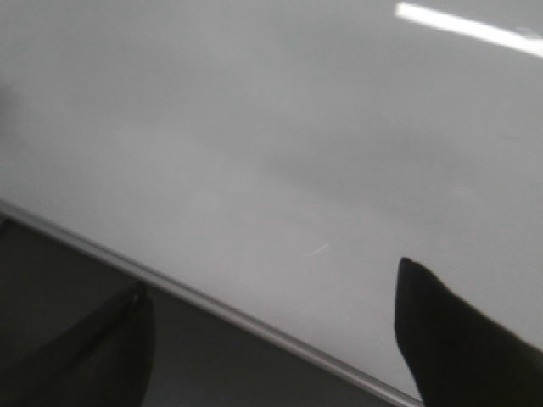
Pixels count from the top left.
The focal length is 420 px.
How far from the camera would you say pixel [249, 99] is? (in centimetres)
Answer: 33.9 cm
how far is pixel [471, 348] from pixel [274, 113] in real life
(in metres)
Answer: 0.275 m
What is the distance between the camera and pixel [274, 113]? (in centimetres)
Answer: 33.5 cm
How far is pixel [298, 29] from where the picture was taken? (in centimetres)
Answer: 31.0 cm
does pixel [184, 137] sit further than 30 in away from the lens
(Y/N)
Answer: N
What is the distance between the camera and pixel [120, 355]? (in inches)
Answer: 3.6 in
